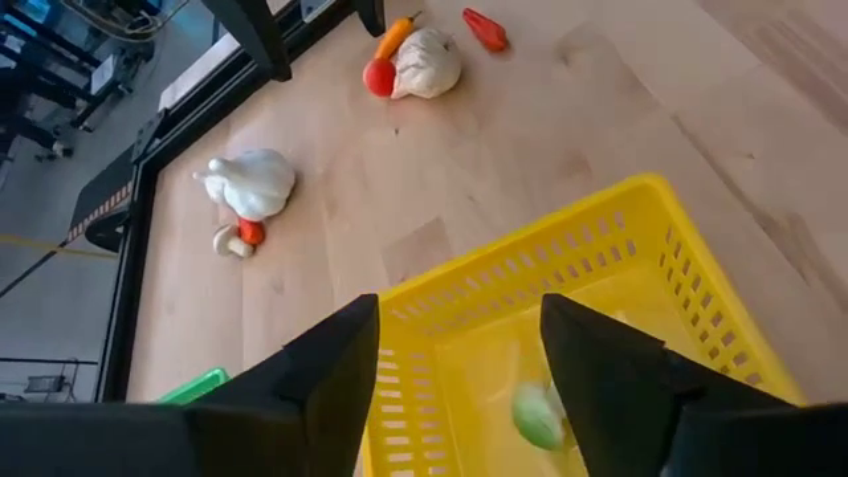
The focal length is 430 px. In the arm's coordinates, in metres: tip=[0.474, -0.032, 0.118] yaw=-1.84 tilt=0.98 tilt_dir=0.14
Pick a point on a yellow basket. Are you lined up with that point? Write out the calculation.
Yellow basket: pixel (614, 252)
Spot straight below the gripper: (584, 392)
Gap right in the picture: about 0.029 m
Gap up in the picture: about 0.055 m
Picture right, in the arm's axes = (cos(yaw), sin(yaw)) = (cos(-1.84), sin(-1.84)) = (-0.266, -0.964)
Picture up, in the arm's axes = (-sin(yaw), cos(yaw)) = (0.964, -0.266)
Move = gap right * picture right + gap up * picture up = 0.029 * (-0.266, -0.964) + 0.055 * (0.964, -0.266) = (0.045, -0.043) m
Goal = tip + move = (0.474, -0.032) + (0.045, -0.043) = (0.519, -0.075) m
Length of the move = sqrt(0.045^2 + (-0.043)^2) = 0.062 m
Lined up (within 0.02 m)? 0.062 >= 0.02, so no
